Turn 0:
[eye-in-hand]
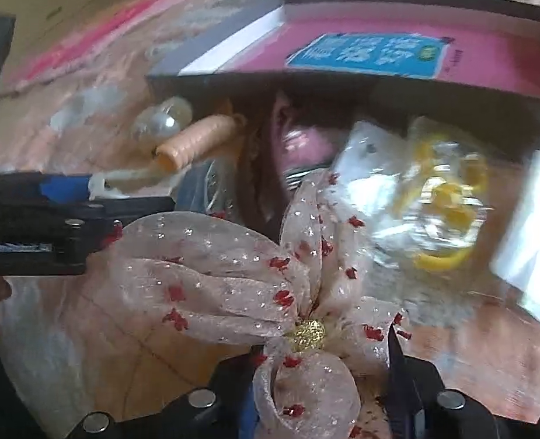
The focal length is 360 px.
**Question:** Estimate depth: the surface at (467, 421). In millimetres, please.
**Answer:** The z-distance from the camera to the surface at (467, 421) is 59 mm.

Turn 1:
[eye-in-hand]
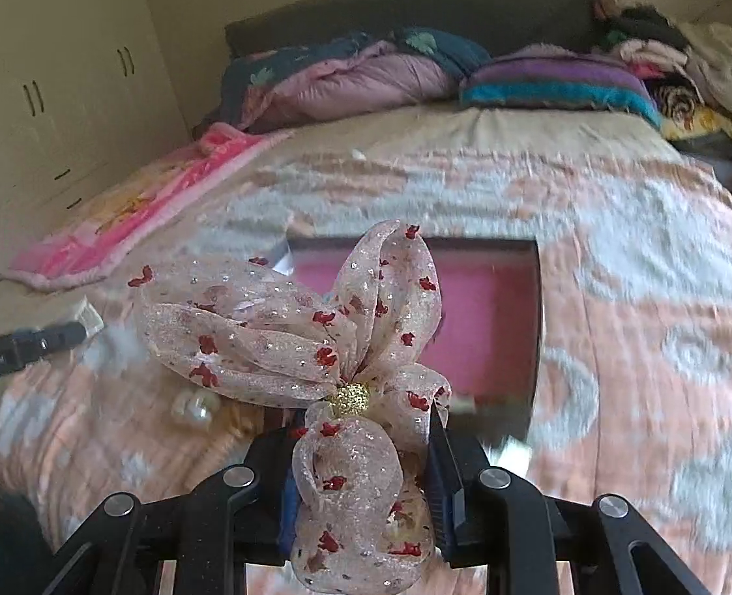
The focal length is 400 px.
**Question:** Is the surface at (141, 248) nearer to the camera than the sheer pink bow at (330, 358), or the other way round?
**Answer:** Looking at the sheer pink bow at (330, 358) and the surface at (141, 248), the camera sits closer to the sheer pink bow at (330, 358).

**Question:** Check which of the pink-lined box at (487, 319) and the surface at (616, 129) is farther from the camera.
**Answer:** Of the two, the pink-lined box at (487, 319) and the surface at (616, 129), the farther is the surface at (616, 129).

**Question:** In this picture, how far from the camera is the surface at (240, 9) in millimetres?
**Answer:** From where the picture was taken, the surface at (240, 9) is about 1998 mm away.

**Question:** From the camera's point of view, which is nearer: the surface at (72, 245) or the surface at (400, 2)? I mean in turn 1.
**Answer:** Between the surface at (72, 245) and the surface at (400, 2), the lens is nearest to the surface at (72, 245).

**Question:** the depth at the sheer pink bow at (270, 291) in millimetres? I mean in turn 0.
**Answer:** Seen from the camera, the sheer pink bow at (270, 291) lies at a depth of 108 mm.

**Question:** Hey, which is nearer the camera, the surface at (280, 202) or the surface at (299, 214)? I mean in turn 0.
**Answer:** Looking at the surface at (280, 202) and the surface at (299, 214), what sits nearer the lens is the surface at (299, 214).

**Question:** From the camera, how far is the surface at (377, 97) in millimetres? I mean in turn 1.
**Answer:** The camera sees the surface at (377, 97) at a depth of 1259 mm.

